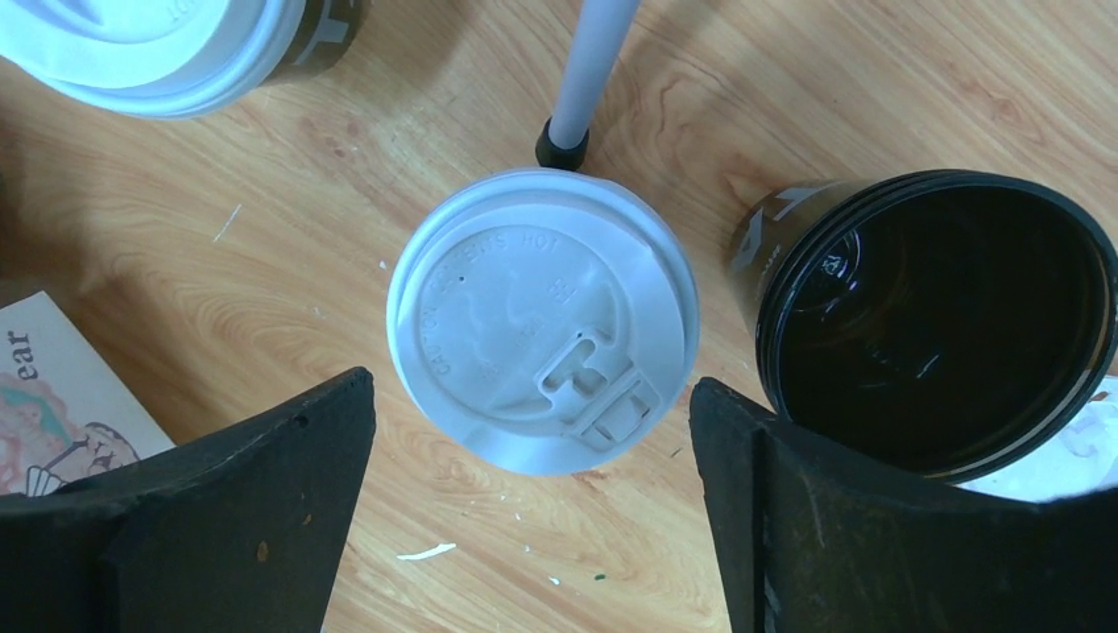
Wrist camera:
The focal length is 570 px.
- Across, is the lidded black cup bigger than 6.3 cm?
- Yes
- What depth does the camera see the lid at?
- Approximately 15.2 cm
